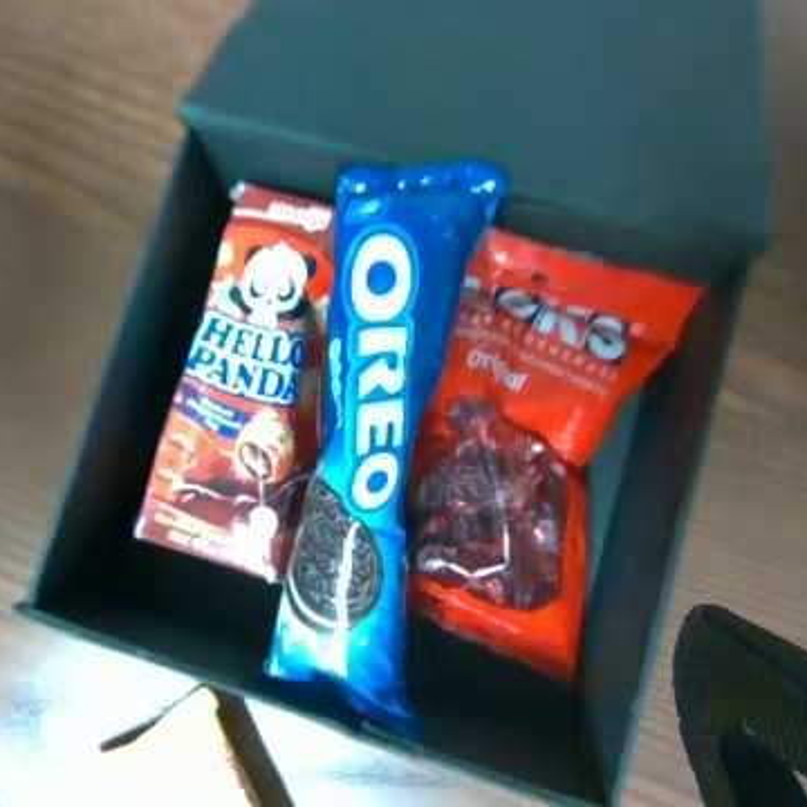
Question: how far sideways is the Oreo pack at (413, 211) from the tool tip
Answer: 3.2 cm to the right

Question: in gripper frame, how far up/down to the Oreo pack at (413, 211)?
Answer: 2.9 cm up

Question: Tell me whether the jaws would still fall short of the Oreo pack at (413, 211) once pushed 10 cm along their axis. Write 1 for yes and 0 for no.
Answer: 1

